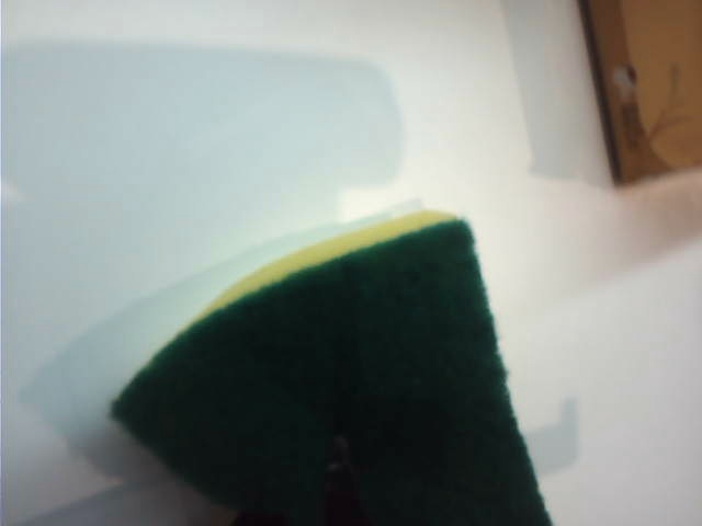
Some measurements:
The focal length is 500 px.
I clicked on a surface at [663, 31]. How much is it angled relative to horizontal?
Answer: About 88 degrees.
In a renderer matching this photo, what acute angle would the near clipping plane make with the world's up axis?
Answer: About 66 degrees.
